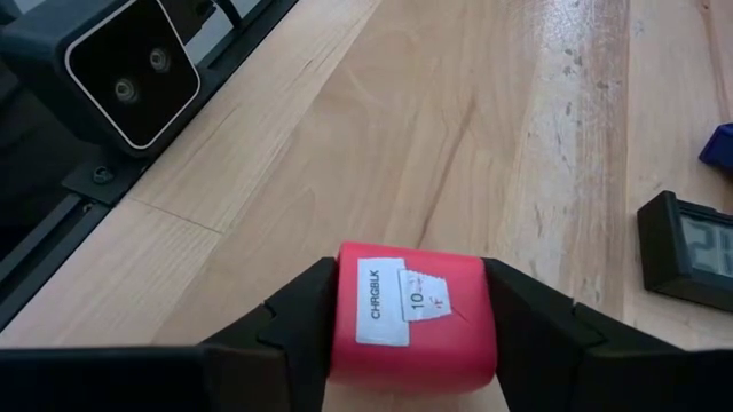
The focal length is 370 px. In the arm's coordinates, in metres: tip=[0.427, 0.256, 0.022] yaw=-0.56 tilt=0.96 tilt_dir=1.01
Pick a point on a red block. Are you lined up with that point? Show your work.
Red block: at (415, 311)
Going straight down, the gripper lands at: (403, 270)
Offset right in the image ≈ 0.000 m
Offset up in the image ≈ -0.019 m
Image right, in the arm's axes = (cos(yaw), sin(yaw)) = (cos(-0.56), sin(-0.56)) = (0.847, -0.531)
Image up, in the arm's axes = (-sin(yaw), cos(yaw)) = (0.531, 0.847)
Move = offset right × image right + offset up × image up = 0.000 × (0.847, -0.531) + (-0.019) × (0.531, 0.847) = (-0.010, -0.016) m
Target = tip + move = (0.427, 0.256) + (-0.010, -0.016) = (0.417, 0.240) m
Length of the move = √((-0.010)² + (-0.016)²) = 0.019 m
Lined up (within 0.02 m)? 0.019 < 0.02, so yes
